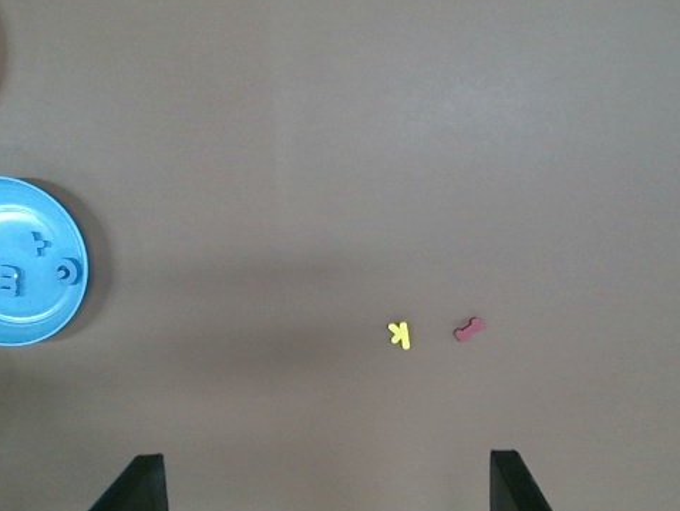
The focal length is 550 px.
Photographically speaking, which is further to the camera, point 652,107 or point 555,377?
point 555,377

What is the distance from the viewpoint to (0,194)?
25.44 inches

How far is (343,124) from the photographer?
2.048 feet

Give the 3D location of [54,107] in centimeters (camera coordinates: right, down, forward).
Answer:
(-32.5, -16.9, 64.0)

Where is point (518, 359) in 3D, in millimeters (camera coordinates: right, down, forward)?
(216, 125, 653)

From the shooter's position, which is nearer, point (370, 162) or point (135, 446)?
point (370, 162)

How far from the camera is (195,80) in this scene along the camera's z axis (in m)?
0.626

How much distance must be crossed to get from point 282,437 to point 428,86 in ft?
1.494

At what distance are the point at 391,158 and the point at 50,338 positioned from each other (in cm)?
46.6

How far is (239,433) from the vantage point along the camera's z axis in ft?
2.257

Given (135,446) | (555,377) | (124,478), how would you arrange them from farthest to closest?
(135,446) > (555,377) > (124,478)

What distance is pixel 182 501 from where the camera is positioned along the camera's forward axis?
2.318ft

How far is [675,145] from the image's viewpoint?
0.605 m

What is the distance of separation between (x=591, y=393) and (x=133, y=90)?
0.646 metres

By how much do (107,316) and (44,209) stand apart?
142mm

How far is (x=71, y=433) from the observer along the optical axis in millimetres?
701

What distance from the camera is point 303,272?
65.2cm

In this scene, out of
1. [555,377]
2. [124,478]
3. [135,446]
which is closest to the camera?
[124,478]

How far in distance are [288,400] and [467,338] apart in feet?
0.759

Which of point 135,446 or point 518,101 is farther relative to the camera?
point 135,446

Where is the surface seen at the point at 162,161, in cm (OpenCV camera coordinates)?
(-20.3, -10.8, 64.2)

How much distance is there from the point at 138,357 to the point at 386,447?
0.324 m

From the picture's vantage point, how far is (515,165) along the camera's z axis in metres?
0.619
